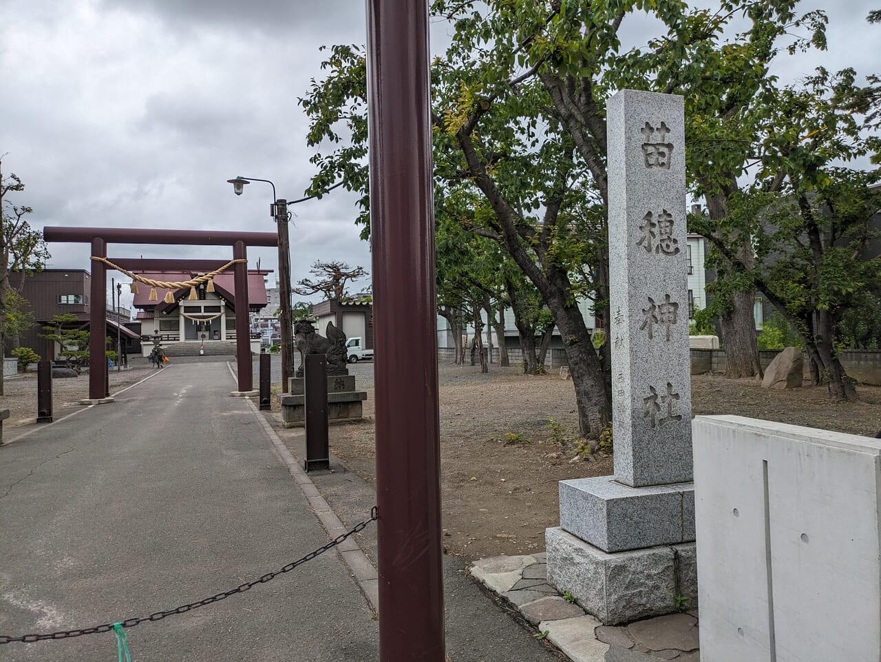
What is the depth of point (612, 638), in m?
3.43
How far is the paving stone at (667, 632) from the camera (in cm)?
347.3
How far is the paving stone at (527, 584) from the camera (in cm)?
418.4
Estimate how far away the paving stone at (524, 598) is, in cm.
399.6
